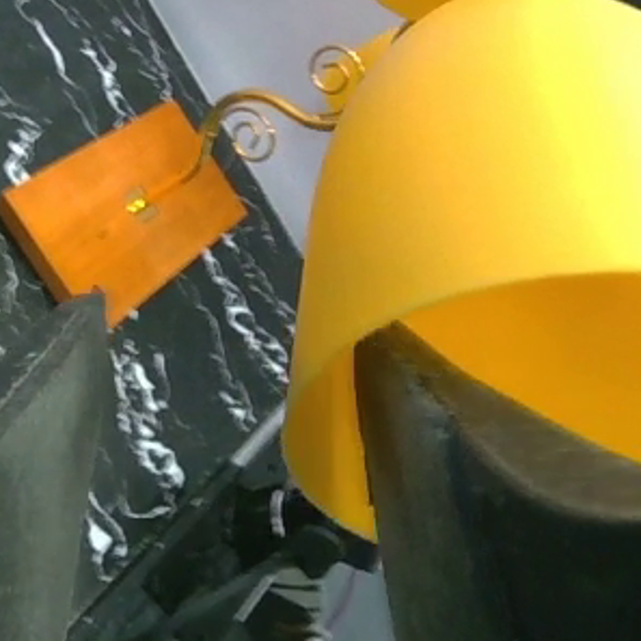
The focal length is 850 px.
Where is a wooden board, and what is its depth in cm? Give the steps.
Location: (67, 216)
Opposite edges: (80, 149), (167, 280)
Span in the image = √((167 - 80)² + (280 - 149)²) = 157 px
Actual span ≈ 11.9 cm
Distance = focal length · actual span / span in the image = 850 · 11.9 / 157 = 64.4 cm
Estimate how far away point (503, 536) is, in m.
0.062
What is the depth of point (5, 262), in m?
0.577
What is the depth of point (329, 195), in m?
0.141
